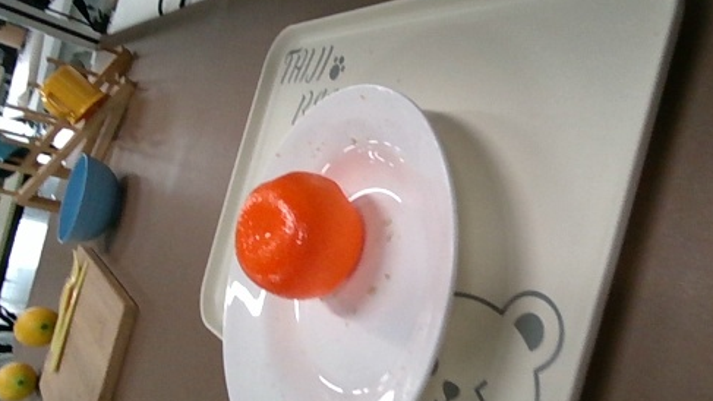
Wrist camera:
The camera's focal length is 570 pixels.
The breadth of the small round bright orange fruit at (300, 230) is about 72 mm.
Comparing how far the bamboo cutting board at (79, 388) and the small round bright orange fruit at (300, 230) are from the camera, the farther is the bamboo cutting board.
